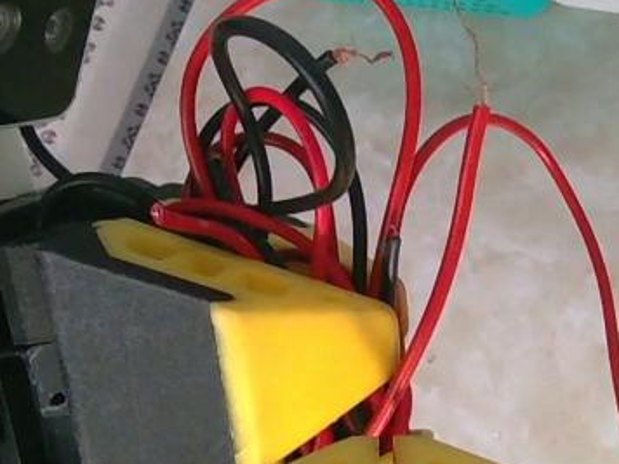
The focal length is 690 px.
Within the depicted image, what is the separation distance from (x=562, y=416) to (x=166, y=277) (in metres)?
0.27

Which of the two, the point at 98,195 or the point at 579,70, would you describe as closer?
the point at 98,195

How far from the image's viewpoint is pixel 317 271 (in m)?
0.14

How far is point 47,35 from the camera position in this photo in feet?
0.48

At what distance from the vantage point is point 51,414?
0.471 feet

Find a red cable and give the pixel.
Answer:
[466, 207]

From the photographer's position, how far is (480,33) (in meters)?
0.42

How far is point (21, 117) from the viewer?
14.7 cm

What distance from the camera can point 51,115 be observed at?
0.514ft

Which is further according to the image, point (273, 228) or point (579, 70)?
point (579, 70)

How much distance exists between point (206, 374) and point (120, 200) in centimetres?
5.4

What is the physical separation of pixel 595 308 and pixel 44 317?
0.28 metres

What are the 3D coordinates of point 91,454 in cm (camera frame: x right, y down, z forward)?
(-4.2, 4.3, 13.7)

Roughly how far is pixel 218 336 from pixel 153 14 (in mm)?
653

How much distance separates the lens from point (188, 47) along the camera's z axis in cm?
64.0

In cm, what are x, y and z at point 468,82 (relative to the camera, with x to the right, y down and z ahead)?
(10.0, -9.4, 42.2)

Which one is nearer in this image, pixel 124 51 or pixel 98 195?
pixel 98 195

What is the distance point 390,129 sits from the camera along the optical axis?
456 mm
